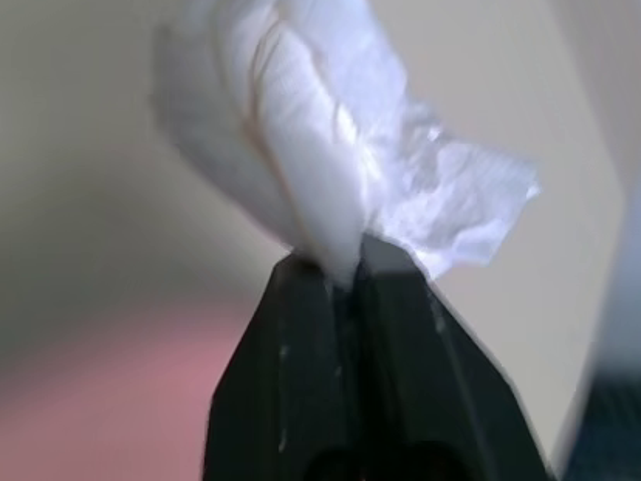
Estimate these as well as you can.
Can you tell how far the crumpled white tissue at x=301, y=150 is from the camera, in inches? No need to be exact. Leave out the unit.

3

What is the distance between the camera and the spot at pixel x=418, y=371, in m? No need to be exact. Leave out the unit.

0.07

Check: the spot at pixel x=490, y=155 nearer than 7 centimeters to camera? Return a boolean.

false

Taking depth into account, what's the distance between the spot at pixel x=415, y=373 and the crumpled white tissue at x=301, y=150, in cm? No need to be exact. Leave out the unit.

3

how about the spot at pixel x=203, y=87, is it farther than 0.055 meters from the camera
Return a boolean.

true

